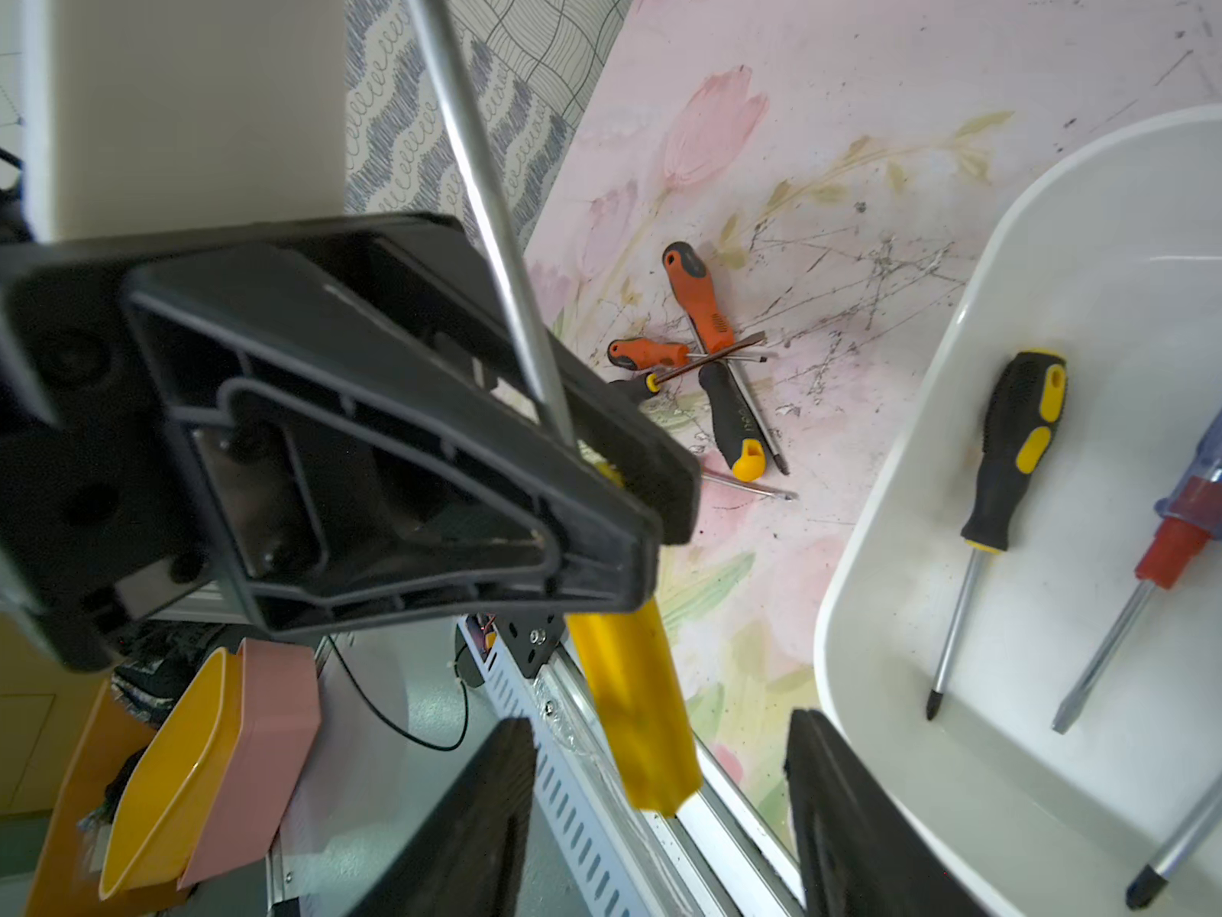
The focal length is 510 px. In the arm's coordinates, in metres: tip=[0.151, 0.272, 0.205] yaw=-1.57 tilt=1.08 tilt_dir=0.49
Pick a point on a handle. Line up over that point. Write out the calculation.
Handle: pixel (635, 700)
Spot straight below the gripper: (657, 740)
Gap right in the image ≈ 0.000 m
Gap up in the image ≈ 0.006 m
Image right, in the arm's axes = (cos(yaw), sin(yaw)) = (cos(-1.57), sin(-1.57)) = (0.001, -1.000)
Image up, in the arm's axes = (-sin(yaw), cos(yaw)) = (1.000, 0.001)
Move = gap right × image right + gap up × image up = 0.000 × (0.001, -1.000) + 0.006 × (1.000, 0.001) = (0.006, 0.000) m
Goal = tip + move = (0.151, 0.272) + (0.006, 0.000) = (0.157, 0.272) m
Distance to move = √(0.006² + 0.000²) = 0.006 m
Lined up before moving (within 0.02 m)? 0.006 < 0.02, so yes
